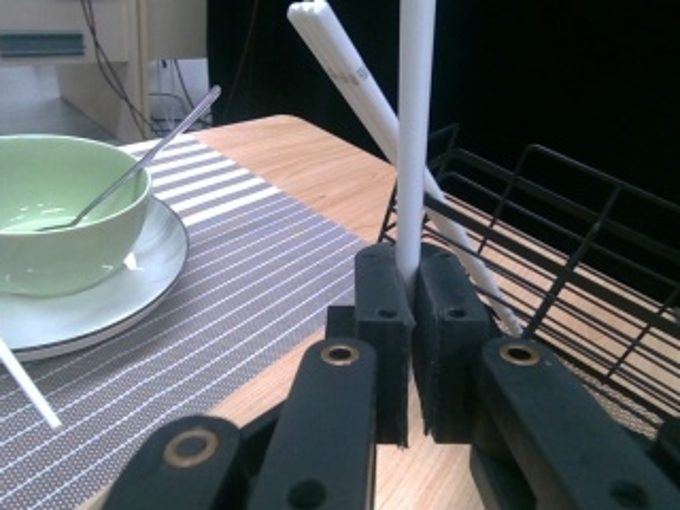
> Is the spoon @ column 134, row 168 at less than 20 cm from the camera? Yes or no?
No
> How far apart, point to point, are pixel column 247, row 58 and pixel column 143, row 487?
151.1 cm
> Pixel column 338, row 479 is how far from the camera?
4.9 cm
